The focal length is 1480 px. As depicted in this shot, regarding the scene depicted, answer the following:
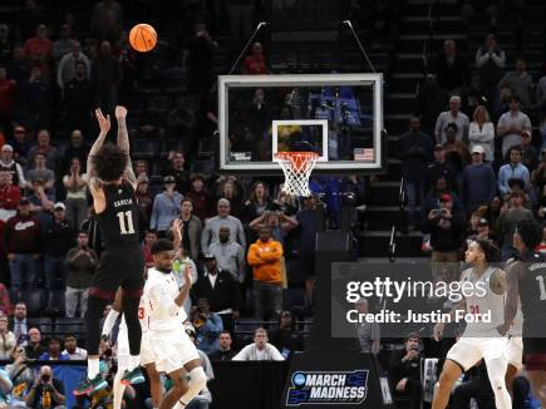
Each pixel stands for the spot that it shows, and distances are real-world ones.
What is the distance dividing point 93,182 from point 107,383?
7.37 metres

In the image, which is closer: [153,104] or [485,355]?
[485,355]

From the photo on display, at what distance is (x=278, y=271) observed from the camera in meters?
23.4

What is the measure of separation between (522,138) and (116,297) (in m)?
11.6

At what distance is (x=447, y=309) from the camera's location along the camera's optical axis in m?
21.9

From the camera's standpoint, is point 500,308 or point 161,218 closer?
point 500,308

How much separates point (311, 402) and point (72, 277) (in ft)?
18.9

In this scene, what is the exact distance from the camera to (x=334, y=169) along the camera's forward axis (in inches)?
779

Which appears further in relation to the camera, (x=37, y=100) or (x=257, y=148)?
(x=37, y=100)

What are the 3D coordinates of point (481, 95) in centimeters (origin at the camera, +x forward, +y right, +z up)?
(2690, 378, 197)

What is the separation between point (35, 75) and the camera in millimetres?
28392

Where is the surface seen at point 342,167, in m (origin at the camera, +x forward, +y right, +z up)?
(19.75, 0.92, 0.49)

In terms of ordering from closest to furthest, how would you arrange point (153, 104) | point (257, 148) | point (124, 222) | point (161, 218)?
1. point (124, 222)
2. point (257, 148)
3. point (161, 218)
4. point (153, 104)

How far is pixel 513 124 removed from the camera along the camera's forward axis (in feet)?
83.7

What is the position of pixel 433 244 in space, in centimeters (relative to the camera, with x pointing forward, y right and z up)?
(2331, 253, -62)

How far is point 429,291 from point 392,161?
18.3 ft

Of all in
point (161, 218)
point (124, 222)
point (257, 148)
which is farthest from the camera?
point (161, 218)

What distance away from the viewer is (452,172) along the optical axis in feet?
81.0

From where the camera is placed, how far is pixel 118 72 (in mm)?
27904

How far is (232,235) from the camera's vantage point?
2399cm

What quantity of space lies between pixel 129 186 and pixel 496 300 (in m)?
4.07

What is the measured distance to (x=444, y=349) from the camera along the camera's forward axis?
21.2 meters

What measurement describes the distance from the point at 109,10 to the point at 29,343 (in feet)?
29.2
